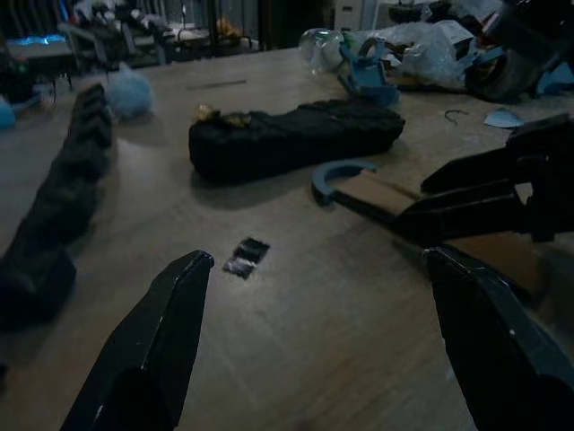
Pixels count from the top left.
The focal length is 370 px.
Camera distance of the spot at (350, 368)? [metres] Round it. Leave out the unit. 0.15
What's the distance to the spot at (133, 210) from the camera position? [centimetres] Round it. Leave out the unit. 25
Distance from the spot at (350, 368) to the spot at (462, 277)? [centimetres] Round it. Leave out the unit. 8
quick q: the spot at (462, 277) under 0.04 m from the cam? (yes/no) No.
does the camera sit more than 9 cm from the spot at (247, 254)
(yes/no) Yes.
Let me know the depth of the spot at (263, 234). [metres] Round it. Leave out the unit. 0.23
